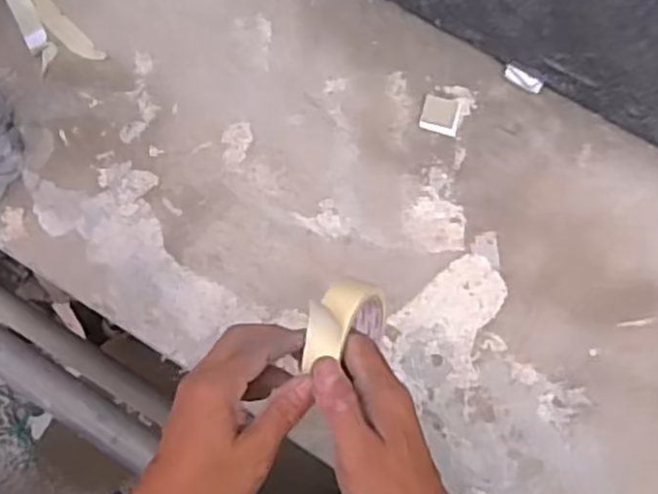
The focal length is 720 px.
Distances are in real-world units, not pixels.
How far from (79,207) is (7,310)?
23.68 inches

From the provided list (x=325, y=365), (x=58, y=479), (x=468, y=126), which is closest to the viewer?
(x=325, y=365)

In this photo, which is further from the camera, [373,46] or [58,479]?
[58,479]

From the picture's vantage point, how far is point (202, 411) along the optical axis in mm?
415

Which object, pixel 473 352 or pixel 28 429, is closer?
pixel 473 352

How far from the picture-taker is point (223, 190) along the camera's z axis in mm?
715

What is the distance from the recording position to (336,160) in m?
0.730

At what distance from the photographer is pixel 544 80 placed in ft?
2.439

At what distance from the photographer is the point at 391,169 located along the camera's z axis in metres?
0.732

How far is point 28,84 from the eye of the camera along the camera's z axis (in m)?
0.733

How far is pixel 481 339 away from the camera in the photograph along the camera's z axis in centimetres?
69.7

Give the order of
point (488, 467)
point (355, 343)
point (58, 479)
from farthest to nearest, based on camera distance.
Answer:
point (58, 479)
point (488, 467)
point (355, 343)

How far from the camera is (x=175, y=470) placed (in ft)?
1.340

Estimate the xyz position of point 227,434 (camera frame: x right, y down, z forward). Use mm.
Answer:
(-59, 107, 414)

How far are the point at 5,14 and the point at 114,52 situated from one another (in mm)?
134

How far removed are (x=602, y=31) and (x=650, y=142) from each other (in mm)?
154

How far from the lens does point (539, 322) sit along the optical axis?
0.704 metres

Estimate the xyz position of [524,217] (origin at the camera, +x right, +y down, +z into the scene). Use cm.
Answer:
(19.1, -3.0, 72.6)

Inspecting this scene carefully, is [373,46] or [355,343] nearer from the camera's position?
[355,343]

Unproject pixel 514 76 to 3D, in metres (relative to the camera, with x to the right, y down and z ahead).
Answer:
(0.190, -0.177, 0.756)

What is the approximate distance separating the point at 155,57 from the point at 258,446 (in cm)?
47.9

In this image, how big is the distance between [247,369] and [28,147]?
16.34 inches

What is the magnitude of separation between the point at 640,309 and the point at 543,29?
11.00 inches
